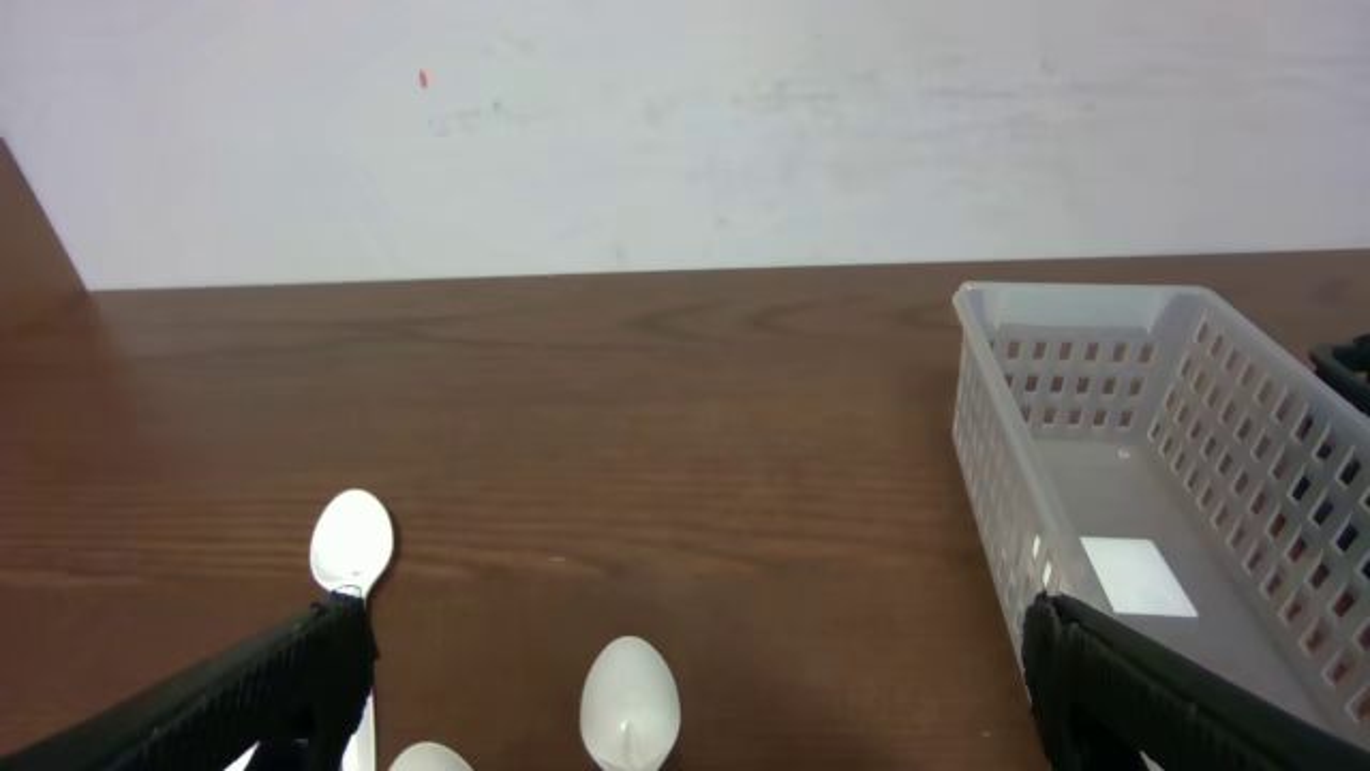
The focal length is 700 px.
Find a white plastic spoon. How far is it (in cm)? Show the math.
Position in the image: (630, 699)
Endpoints: (581, 703), (679, 703)
Span in the image = 679 - 581 = 98 px
Actual span ≈ 3.8 cm
Depth = focal length * actual span / span in the image = 700 * 3.8 / 98 = 27.1 cm
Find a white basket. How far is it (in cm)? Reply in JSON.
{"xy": [1152, 431], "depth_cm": 37.1}
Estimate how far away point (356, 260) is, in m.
0.606
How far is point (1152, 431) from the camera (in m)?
0.371
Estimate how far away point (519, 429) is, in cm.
42.2
